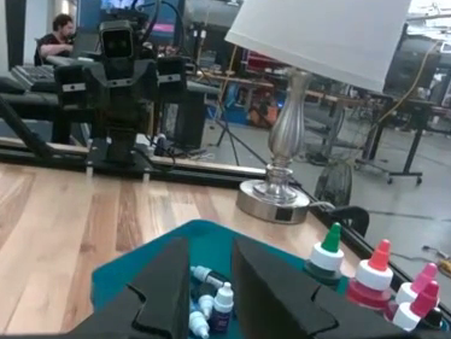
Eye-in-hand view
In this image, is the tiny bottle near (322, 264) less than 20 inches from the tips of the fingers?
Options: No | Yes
Yes
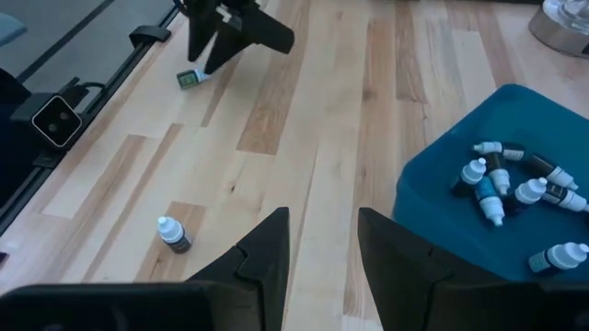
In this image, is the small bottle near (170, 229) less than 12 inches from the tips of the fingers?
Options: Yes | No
Yes
